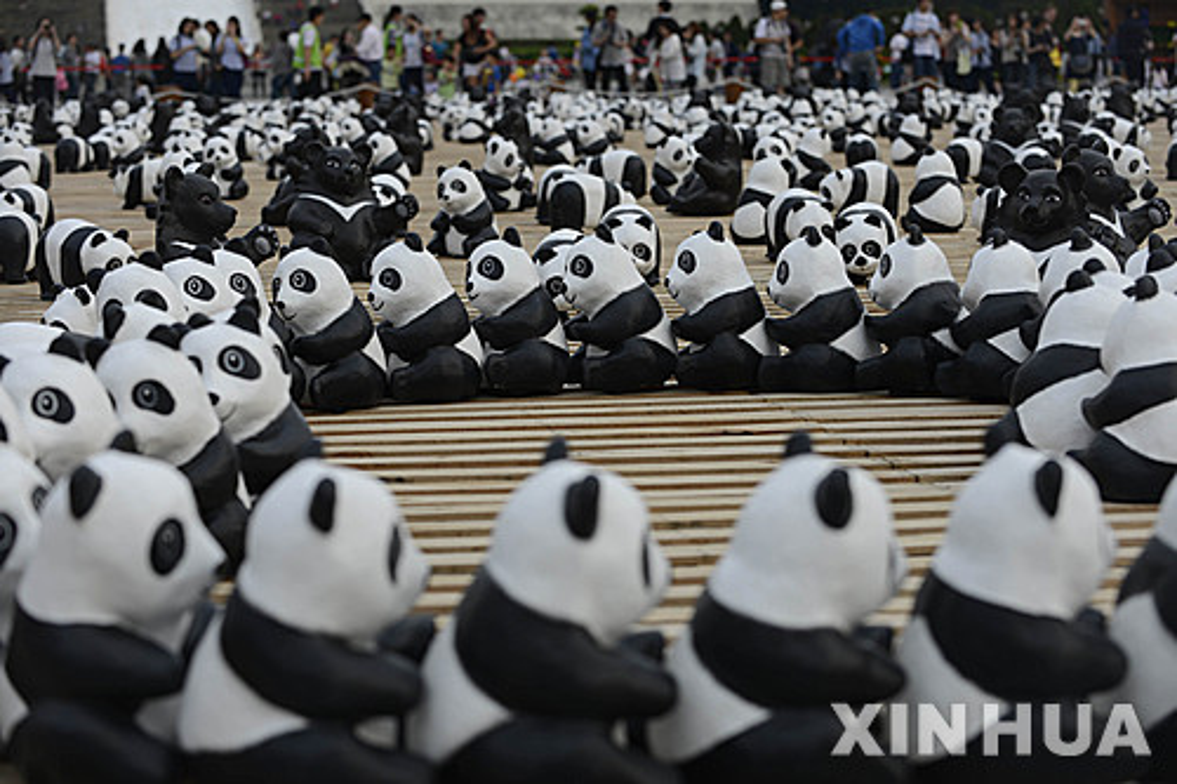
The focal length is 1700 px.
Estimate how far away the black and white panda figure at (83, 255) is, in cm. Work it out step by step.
Edge pixels: (36, 279), (128, 233)
Real size: about 37.1 cm
Apparent size = sqrt((128 - 36)^2 + (279 - 233)^2) = 103 px
Depth = focal length * real size / apparent size = 1700 * 37.1 / 103 = 612.3 cm
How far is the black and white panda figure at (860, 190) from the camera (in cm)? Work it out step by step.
Edge pixels: (820, 189), (900, 189)
Real size: about 39.2 cm
Apparent size = 900 - 820 = 80 px
Depth = focal length * real size / apparent size = 1700 * 39.2 / 80 = 833.0 cm
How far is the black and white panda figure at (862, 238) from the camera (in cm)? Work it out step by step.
Edge pixels: (862, 202), (862, 284)
Real size: about 31.0 cm
Apparent size = 284 - 202 = 82 px
Depth = focal length * real size / apparent size = 1700 * 31.0 / 82 = 642.7 cm
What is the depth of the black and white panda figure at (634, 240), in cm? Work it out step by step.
Edge pixels: (607, 212), (660, 280)
Real size: about 31.0 cm
Apparent size = sqrt((660 - 607)^2 + (280 - 212)^2) = 86 px
Depth = focal length * real size / apparent size = 1700 * 31.0 / 86 = 612.8 cm
